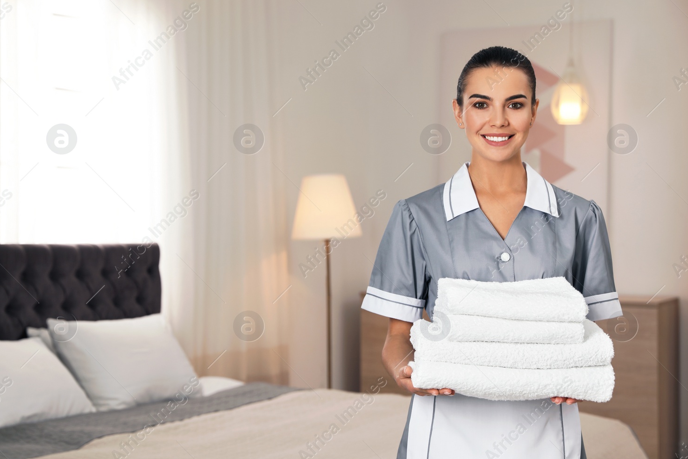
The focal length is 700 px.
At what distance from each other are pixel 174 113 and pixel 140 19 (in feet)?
1.53

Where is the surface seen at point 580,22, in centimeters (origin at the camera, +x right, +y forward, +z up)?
(144, 425, 126)

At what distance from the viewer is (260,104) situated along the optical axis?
3917 mm

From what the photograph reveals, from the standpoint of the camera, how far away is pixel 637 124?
4.09 meters

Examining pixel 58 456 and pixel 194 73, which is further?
pixel 194 73

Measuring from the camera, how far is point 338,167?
458 cm

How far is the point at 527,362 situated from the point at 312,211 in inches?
118

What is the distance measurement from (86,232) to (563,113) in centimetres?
281

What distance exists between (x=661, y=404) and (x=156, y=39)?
10.3ft

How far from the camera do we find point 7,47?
2.77 metres

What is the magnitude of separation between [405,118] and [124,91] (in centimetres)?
216

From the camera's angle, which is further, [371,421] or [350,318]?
[350,318]

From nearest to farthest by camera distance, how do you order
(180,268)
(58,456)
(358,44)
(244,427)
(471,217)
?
(471,217) → (58,456) → (244,427) → (180,268) → (358,44)

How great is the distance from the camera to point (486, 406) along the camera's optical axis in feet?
3.72

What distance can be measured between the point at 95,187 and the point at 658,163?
10.1ft

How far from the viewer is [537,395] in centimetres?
100

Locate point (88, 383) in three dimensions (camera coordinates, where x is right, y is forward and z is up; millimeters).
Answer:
(-976, 2663, -587)

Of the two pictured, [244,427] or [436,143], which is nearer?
[244,427]

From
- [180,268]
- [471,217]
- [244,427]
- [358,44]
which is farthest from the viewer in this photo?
[358,44]

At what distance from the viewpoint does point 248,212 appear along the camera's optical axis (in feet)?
12.6

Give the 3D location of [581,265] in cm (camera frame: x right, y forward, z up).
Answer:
(40, 118, -6)

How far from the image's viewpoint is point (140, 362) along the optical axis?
9.17ft

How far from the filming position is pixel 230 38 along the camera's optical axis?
12.3 feet
